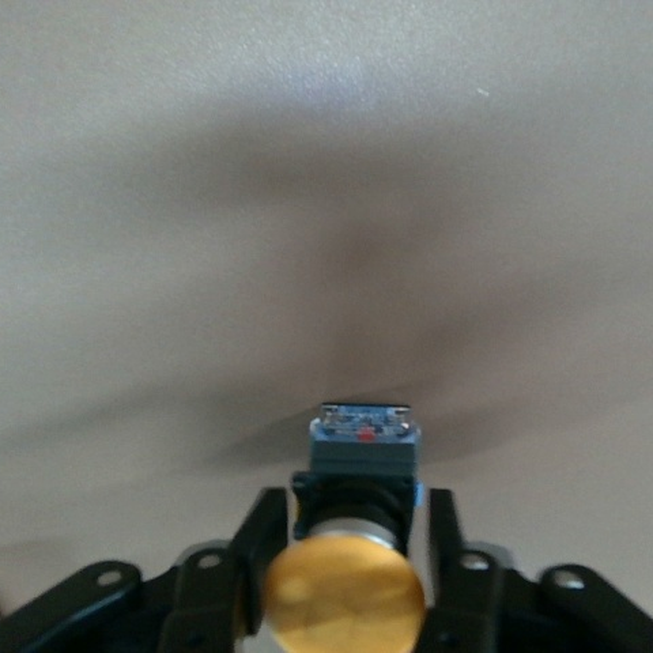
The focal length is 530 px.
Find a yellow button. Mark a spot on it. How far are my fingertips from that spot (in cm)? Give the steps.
Where the fingertips would meet: pixel (360, 520), depth: about 16.4 cm
Yellow button: pixel (342, 592), depth: about 12.0 cm
Forward = object depth - fingertip depth = 12.0 - 16.4 = -4.4 cm
Right of the fingertips: about -0.1 cm
Down from the fingertips: about 0.1 cm
Distance = sqrt(forward^2 + right^2 + down^2) = sqrt((-4.4)^2 + (-0.1)^2 + 0.1^2) = 4.4 cm
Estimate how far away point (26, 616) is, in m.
0.10
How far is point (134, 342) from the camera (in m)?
0.17
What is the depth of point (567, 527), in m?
0.22
